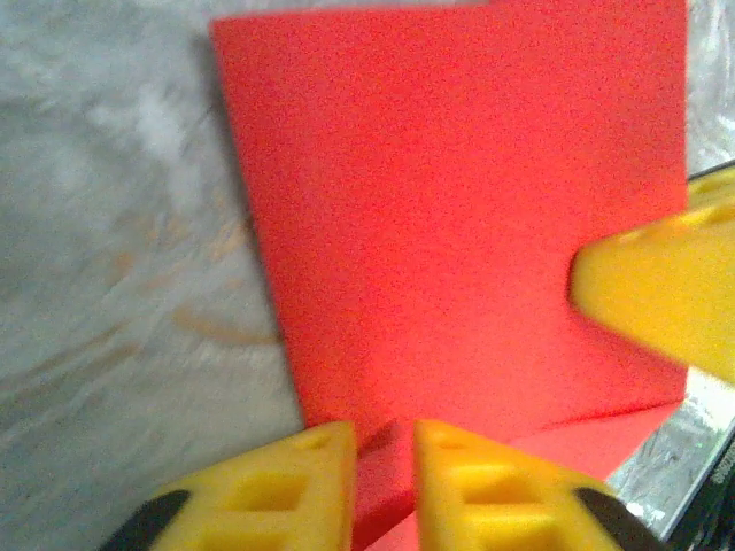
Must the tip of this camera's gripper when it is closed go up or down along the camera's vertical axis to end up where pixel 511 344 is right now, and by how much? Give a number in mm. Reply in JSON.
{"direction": "up", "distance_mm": 19}

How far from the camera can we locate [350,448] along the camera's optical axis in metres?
0.08

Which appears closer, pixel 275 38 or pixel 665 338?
pixel 275 38

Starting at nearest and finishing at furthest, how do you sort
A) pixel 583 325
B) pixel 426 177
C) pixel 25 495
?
pixel 25 495 → pixel 426 177 → pixel 583 325

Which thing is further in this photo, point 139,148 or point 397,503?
point 397,503

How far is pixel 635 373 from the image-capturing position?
0.417 ft

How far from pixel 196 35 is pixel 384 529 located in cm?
10.0

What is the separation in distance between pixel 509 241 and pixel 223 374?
6.4 centimetres

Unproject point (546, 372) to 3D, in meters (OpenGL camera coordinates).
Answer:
(0.043, -0.024, -0.111)

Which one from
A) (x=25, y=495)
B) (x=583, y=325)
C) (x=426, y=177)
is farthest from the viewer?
(x=583, y=325)

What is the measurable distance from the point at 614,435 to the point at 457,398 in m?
0.06

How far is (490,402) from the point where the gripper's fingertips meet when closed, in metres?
0.03

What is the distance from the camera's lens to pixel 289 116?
0.07 m

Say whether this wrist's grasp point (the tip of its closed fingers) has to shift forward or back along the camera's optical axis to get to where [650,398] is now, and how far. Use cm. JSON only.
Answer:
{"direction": "forward", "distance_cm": 4.0}

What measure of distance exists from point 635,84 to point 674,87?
14 mm

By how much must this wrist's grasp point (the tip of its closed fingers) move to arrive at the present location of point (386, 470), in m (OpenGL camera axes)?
(0.002, -0.006, -0.002)

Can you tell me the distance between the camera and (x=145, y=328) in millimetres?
66

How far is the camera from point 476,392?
102mm

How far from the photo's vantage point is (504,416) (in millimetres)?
108

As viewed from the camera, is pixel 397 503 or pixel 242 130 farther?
pixel 397 503

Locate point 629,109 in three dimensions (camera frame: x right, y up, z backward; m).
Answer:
(0.060, 0.039, -0.104)

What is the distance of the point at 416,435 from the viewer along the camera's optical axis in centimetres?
8.2

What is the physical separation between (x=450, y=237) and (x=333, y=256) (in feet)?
0.08

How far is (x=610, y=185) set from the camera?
107mm

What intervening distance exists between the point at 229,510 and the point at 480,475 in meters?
0.04

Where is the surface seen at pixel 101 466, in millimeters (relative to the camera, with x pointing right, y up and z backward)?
(-40, -28, -66)

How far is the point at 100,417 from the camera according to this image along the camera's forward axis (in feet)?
0.21
